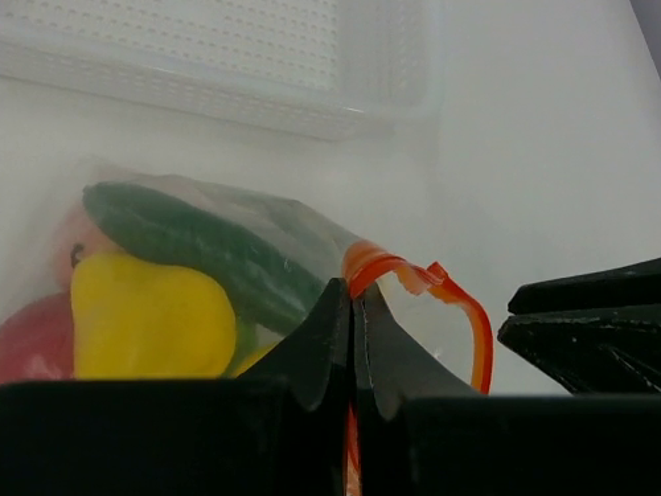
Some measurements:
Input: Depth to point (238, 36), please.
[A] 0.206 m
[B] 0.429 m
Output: B
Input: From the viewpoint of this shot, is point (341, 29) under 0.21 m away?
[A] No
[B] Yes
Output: A
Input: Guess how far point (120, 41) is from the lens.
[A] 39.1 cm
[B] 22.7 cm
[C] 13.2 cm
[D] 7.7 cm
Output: A
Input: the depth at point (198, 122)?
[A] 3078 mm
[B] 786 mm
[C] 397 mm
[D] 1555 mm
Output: C
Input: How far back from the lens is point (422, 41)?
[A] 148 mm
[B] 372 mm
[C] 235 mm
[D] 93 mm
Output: B
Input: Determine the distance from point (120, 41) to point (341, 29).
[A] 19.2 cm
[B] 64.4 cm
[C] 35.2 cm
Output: A
